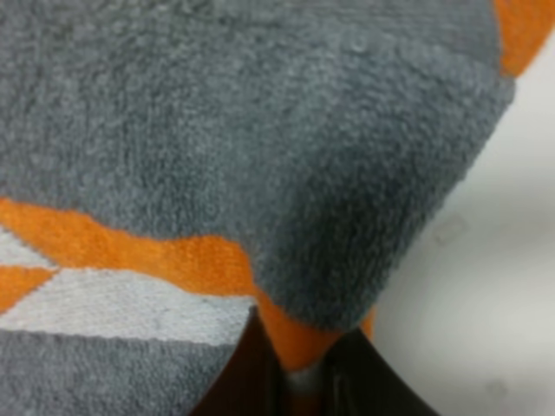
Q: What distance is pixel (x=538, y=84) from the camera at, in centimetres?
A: approximately 13.7 centimetres
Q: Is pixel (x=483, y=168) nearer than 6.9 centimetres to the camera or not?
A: no
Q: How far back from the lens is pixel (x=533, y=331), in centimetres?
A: approximately 16.8 centimetres
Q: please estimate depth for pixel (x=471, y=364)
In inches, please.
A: approximately 6.6 inches
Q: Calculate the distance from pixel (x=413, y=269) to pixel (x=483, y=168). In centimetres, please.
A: approximately 3.4 centimetres
